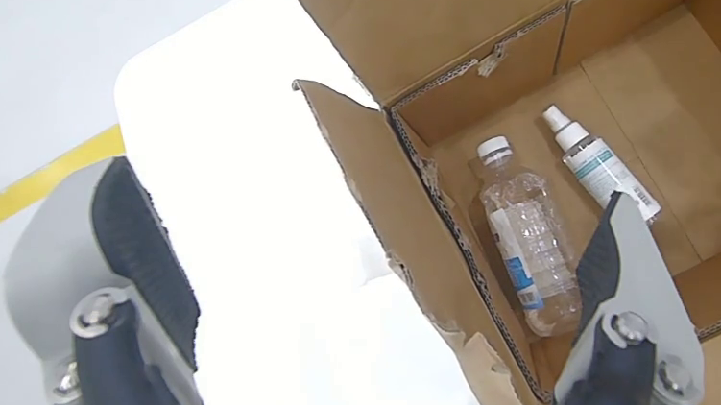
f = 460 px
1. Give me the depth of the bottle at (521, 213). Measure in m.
Looks like 0.416 meters.
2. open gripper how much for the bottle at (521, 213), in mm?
Close to 62 millimeters.
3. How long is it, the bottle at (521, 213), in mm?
Roughly 184 millimeters.
